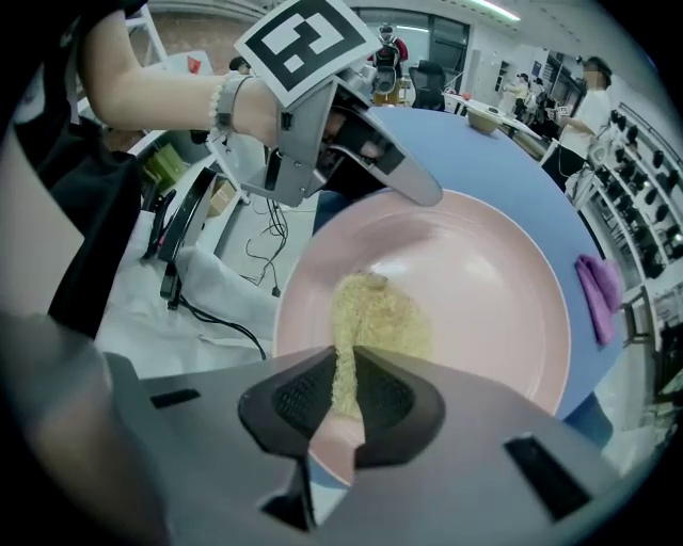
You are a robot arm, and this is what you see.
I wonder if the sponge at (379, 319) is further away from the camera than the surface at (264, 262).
No.

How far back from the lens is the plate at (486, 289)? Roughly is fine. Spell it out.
Thirteen centimetres.

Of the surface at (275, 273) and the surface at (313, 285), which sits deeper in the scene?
The surface at (275, 273).

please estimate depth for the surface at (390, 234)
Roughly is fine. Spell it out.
Fifteen centimetres.

